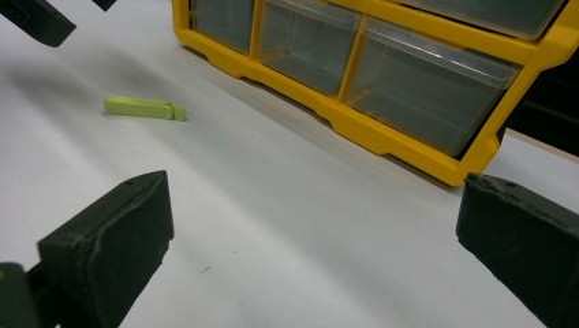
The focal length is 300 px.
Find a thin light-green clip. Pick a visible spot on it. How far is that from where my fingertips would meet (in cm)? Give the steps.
Where the fingertips would meet: at (312, 181), depth ~ 11.2 cm
Thin light-green clip: at (126, 105), depth ~ 25.0 cm
Forward = object depth - fingertip depth = 25.0 - 11.2 = 13.8 cm
Right of the fingertips ~ -14.6 cm
Down from the fingertips ~ -5.5 cm
Straight-line distance = sqrt(forward**2 + right**2 + down**2) = sqrt(13.8**2 + (-14.6)**2 + (-5.5)**2) = 20.8 cm
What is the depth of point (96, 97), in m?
0.27
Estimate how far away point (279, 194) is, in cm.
21.3
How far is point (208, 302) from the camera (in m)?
0.14
